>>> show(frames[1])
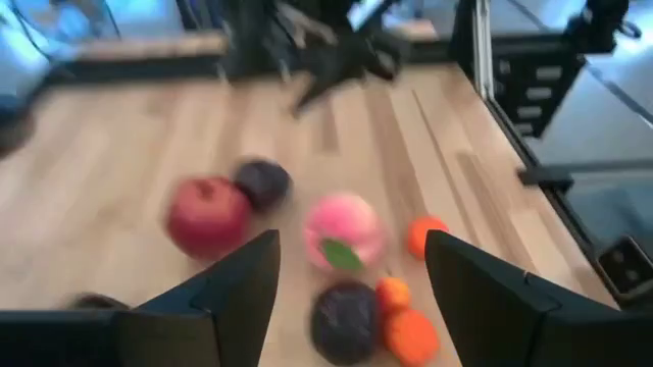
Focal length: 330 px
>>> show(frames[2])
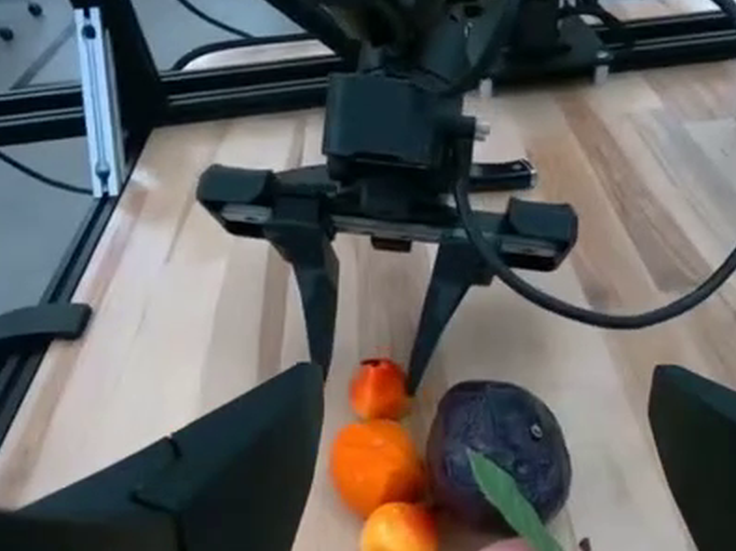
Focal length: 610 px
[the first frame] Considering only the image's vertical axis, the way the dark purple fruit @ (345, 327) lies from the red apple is down.
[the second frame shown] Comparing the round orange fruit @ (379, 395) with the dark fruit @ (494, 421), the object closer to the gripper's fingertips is the dark fruit.
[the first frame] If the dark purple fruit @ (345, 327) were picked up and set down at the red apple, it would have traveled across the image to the left.
